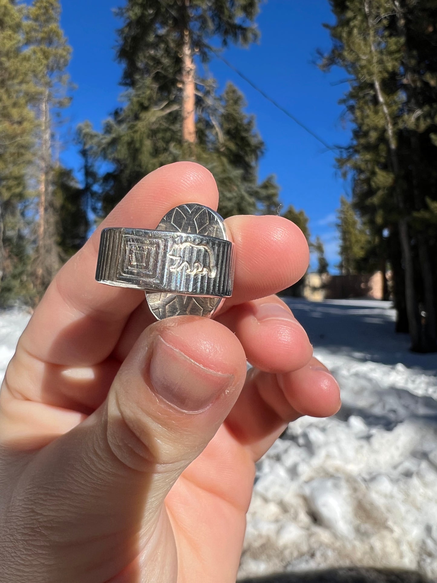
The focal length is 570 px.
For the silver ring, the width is 2 centimeters.
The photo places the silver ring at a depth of 9 centimeters.
